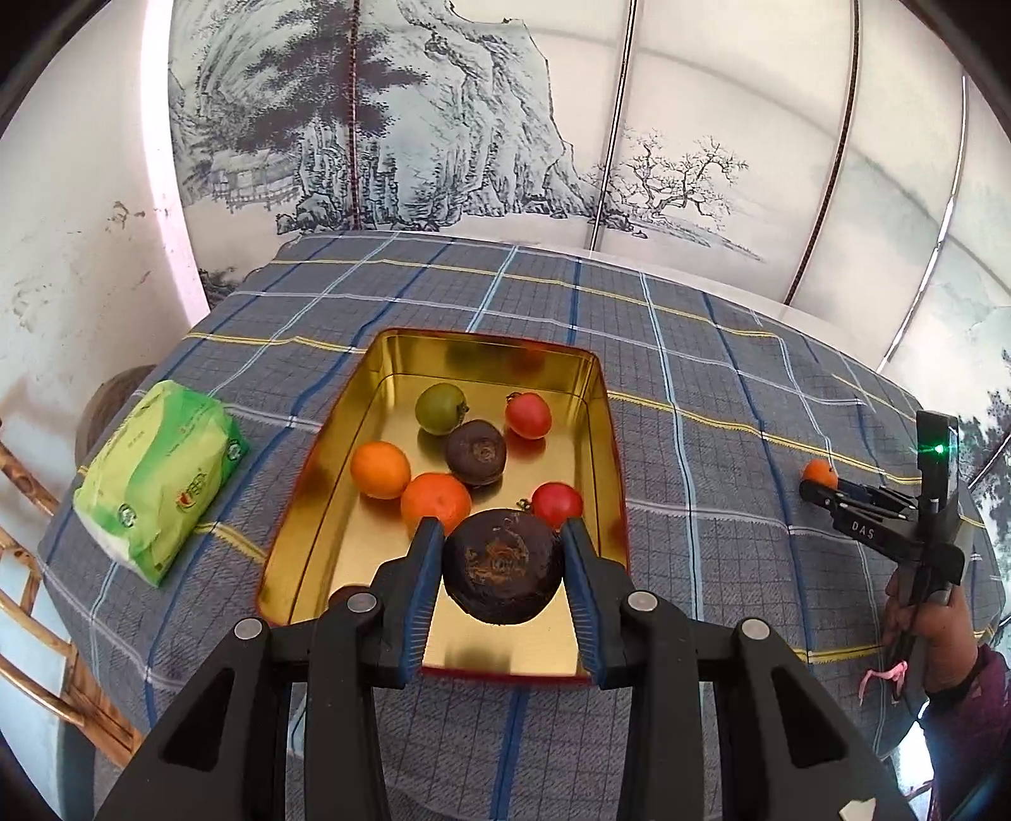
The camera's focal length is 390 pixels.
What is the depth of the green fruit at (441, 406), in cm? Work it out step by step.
Real size ≈ 3.8 cm
Endpoints: (419, 425), (462, 391)
Size in the image = √((462 - 419)² + (425 - 391)²) = 55 px
Depth = focal length × real size / size in the image = 390 × 3.8 / 55 = 26.9 cm
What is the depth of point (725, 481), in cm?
27.9
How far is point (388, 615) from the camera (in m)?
0.072
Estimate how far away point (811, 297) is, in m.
0.678
